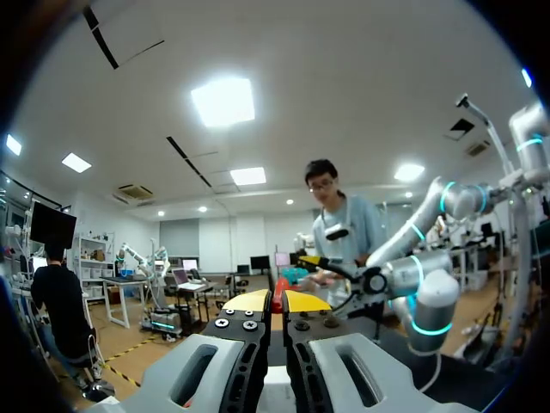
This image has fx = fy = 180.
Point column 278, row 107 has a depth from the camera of 1.774 m.
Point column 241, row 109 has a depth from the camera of 1.675 m.
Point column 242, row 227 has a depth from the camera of 4.848 m.
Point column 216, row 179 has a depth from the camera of 3.286 m.
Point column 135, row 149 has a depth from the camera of 1.890 m.
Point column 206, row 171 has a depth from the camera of 2.964 m.
